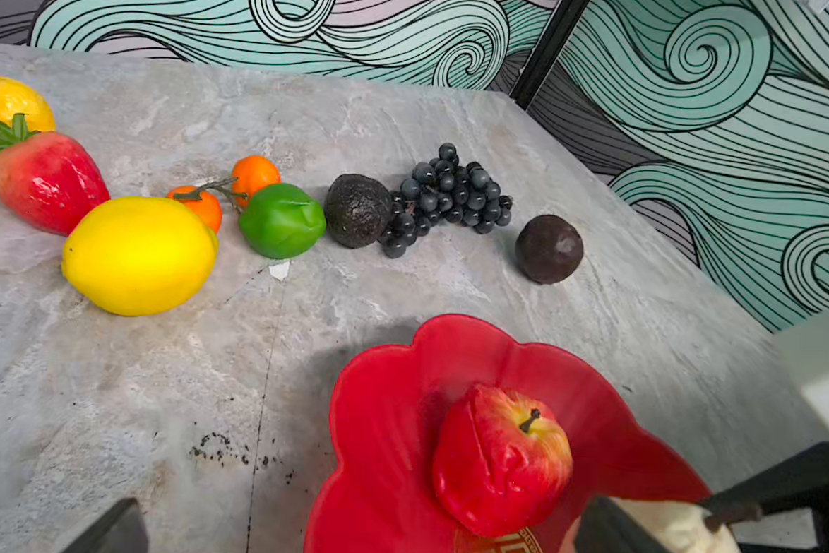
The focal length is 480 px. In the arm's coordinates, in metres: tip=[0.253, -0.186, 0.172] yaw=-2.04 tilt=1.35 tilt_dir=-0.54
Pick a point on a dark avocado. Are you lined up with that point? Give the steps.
Dark avocado: at (359, 198)
Spot straight below the gripper: below the picture
Error right in the picture ≈ 0.040 m
Error up in the picture ≈ 0.273 m
Picture right, in the arm's axes = (cos(yaw), sin(yaw)) = (cos(-2.04), sin(-2.04)) = (-0.452, -0.892)
Picture up, in the arm's axes = (-sin(yaw), cos(yaw)) = (0.892, -0.452)
Move = error right × picture right + error up × picture up = 0.040 × (-0.452, -0.892) + 0.273 × (0.892, -0.452) = (0.225, -0.159) m
Goal = tip + move = (0.253, -0.186) + (0.225, -0.159) = (0.478, -0.345) m
Length of the move = √(0.225² + (-0.159)²) = 0.276 m
Lined up (within 0.02 m)? 0.276 ≥ 0.02, so no
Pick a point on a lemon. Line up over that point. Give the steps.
Lemon: at (138, 256)
Spot straight below the gripper: below the picture
Error right in the picture ≈ -0.092 m
Error up in the picture ≈ 0.165 m
Picture right, in the arm's axes = (cos(yaw), sin(yaw)) = (cos(-2.04), sin(-2.04)) = (-0.452, -0.892)
Picture up, in the arm's axes = (-sin(yaw), cos(yaw)) = (0.892, -0.452)
Move = error right × picture right + error up × picture up = -0.092 × (-0.452, -0.892) + 0.165 × (0.892, -0.452) = (0.189, 0.007) m
Goal = tip + move = (0.253, -0.186) + (0.189, 0.007) = (0.442, -0.179) m
Length of the move = √(0.189² + 0.007²) = 0.189 m
Lined up before moving (within 0.02 m)? 0.189 ≥ 0.02, so no
